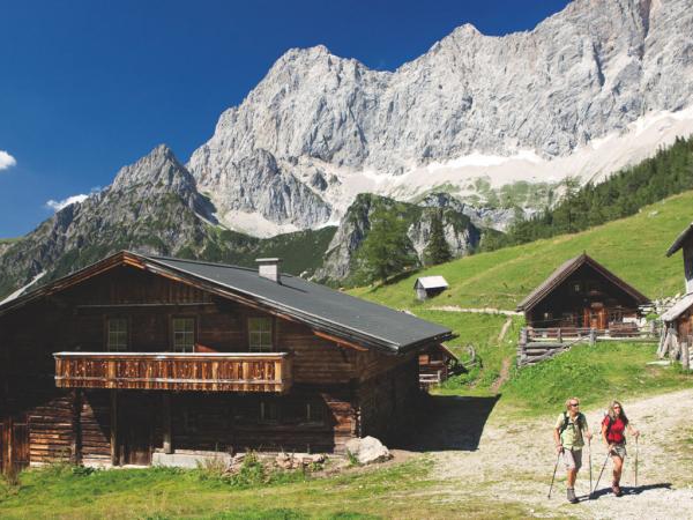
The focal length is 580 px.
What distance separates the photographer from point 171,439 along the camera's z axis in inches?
866

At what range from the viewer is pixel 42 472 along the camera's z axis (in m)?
22.7

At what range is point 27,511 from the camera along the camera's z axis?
56.2ft

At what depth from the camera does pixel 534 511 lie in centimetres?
1246

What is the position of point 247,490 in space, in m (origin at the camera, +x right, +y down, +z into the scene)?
(-3.00, 6.99, 17.57)

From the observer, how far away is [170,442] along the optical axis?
2196 centimetres

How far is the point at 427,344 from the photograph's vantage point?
2400 cm

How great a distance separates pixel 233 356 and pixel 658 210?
74.2 m

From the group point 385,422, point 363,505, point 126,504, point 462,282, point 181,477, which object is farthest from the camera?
point 462,282

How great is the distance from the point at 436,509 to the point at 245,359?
896 centimetres

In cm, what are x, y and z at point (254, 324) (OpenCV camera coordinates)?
(-342, 239, 2156)

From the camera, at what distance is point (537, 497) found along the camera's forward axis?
1376 cm

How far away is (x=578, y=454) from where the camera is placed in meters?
13.2

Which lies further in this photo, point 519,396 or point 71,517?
point 519,396

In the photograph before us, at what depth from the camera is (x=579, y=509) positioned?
40.9 ft

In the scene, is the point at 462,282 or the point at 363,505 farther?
the point at 462,282

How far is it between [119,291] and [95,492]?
7.56 metres

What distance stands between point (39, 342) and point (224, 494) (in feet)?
38.4

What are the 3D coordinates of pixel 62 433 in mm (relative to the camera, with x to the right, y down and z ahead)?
(-11455, 7026, 23191)

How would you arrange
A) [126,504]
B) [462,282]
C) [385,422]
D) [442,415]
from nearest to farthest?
1. [126,504]
2. [385,422]
3. [442,415]
4. [462,282]

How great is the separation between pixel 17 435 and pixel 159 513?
1252 centimetres

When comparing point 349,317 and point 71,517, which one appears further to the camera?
point 349,317

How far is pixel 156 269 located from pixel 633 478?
16.7 m
